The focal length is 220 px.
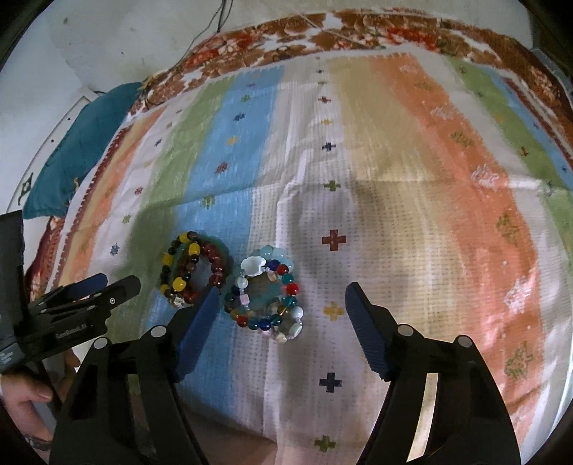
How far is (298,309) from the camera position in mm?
163

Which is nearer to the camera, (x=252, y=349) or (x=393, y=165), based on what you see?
(x=252, y=349)

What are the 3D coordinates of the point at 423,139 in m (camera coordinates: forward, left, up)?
(0.208, -0.163, 0.112)

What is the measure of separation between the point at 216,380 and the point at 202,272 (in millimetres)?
110

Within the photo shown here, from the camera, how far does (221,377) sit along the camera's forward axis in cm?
15.8

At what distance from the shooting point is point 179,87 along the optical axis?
1.729 ft

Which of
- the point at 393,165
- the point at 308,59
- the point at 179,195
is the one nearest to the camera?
the point at 393,165

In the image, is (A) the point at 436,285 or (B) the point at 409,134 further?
(B) the point at 409,134

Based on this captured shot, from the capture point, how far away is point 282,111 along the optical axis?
29.6 centimetres

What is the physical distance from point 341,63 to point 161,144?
0.404 metres

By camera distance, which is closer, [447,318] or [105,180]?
[447,318]

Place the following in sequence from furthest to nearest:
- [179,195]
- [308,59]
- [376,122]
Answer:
[308,59], [179,195], [376,122]

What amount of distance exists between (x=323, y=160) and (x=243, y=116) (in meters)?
0.182

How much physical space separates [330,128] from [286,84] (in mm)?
177

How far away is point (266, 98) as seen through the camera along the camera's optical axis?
329mm

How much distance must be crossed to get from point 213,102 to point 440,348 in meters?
0.498

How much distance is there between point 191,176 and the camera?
0.945ft

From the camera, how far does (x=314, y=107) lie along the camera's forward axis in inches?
11.04

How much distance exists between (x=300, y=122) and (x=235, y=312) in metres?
0.244

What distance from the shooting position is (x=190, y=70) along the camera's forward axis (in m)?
0.547

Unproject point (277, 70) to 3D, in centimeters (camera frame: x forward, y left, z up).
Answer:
(38.7, 1.8, 35.7)

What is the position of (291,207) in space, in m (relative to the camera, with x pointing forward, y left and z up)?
(0.211, -0.005, 0.025)

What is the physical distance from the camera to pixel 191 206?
259mm
